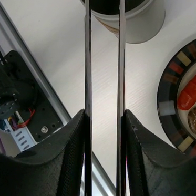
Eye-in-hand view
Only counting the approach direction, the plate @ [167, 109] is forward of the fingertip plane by 10.9 cm.
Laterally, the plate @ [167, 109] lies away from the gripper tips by 10.1 cm to the right.
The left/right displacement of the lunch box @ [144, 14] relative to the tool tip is 4.7 cm to the right.
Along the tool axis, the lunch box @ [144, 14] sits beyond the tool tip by 15.0 cm.
